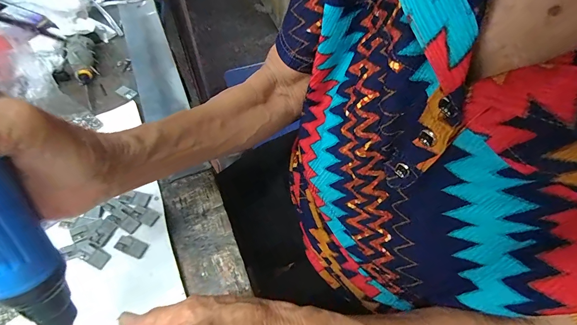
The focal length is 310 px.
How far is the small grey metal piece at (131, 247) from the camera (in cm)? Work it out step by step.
Edge pixels: (118, 239), (145, 252)
True size ~ 2.6 cm
Size in the image = sqrt((145 - 118)**2 + (252 - 239)**2) = 30 px
Depth = focal length * true size / size in the image = 310 * 2.6 / 30 = 26.9 cm
